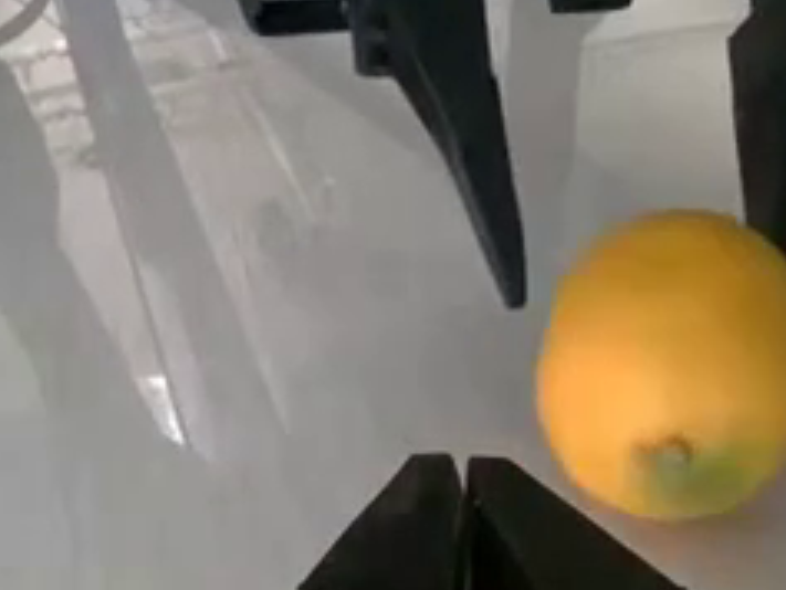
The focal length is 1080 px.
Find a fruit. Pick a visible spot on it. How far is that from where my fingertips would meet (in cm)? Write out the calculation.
Where the fingertips would meet: at (471, 511), depth ≈ 11.0 cm
Fruit: at (671, 366), depth ≈ 19.8 cm
Ahead = object depth - fingertip depth = 19.8 - 11.0 = 8.8 cm
Right of the fingertips ≈ 4.5 cm
Down from the fingertips ≈ -1.1 cm
Total distance = √(ahead² + right² + down²) = √(8.8² + 4.5² + (-1.1)²) = 9.9 cm
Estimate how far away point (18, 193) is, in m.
0.34
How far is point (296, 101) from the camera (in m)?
0.38
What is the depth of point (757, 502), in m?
0.23
